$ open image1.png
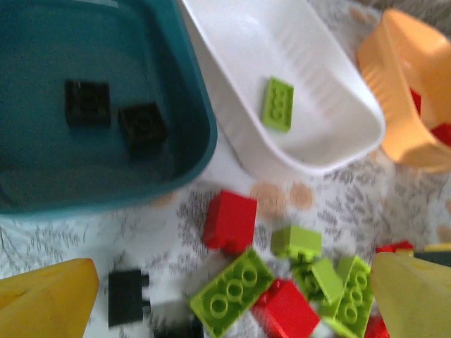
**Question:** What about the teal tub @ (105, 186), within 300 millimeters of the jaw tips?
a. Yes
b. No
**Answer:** a

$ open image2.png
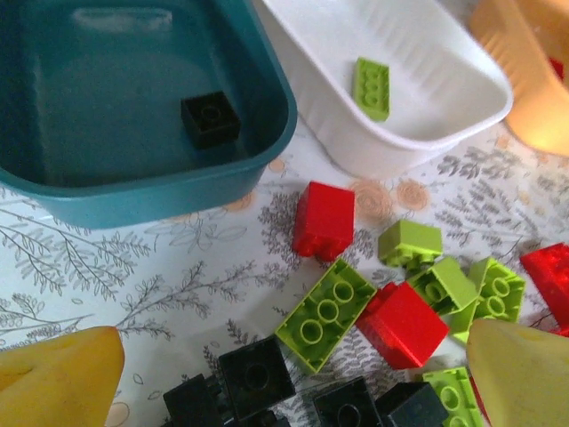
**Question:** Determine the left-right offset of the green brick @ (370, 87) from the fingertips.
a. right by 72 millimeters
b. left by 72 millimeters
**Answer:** a

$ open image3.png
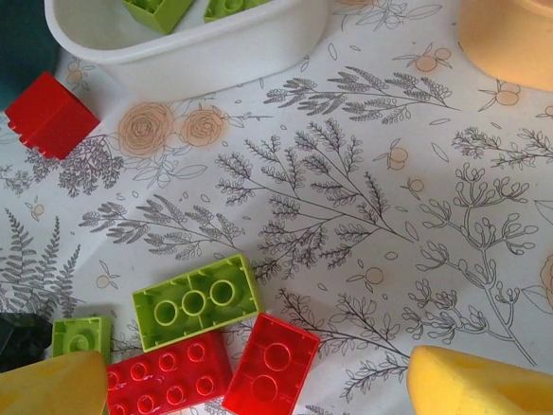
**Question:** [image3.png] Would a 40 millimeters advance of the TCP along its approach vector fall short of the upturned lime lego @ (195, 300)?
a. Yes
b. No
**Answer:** a

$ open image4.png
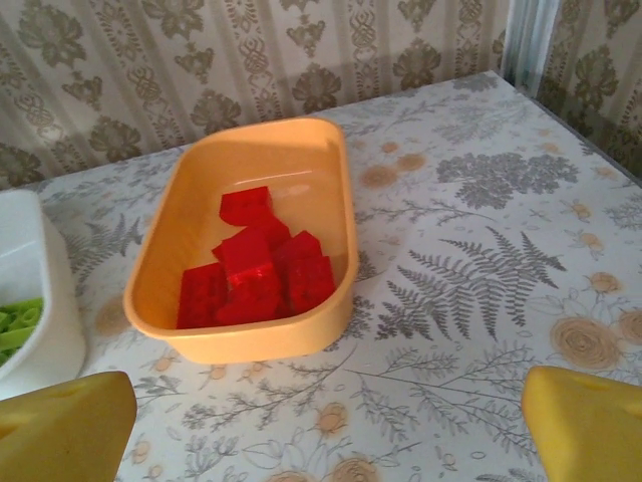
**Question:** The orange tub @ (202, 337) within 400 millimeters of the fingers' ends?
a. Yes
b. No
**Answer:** a

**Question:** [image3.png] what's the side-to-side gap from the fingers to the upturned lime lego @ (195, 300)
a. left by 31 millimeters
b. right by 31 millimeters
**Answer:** a

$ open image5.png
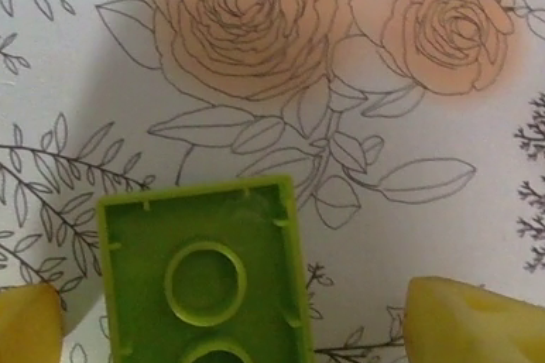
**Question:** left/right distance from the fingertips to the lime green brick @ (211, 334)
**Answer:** left by 4 millimeters

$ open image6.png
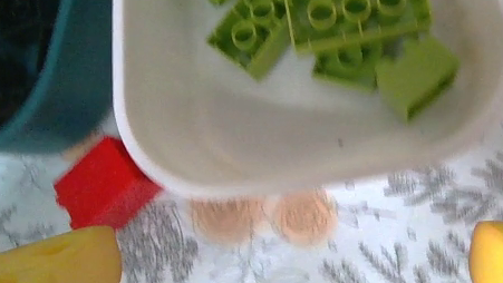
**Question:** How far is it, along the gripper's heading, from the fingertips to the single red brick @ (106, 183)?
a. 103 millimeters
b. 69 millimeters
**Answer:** a

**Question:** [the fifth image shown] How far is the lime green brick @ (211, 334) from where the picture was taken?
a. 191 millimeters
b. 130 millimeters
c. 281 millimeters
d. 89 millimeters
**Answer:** d

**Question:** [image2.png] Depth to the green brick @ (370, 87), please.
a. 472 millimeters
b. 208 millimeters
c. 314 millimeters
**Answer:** c

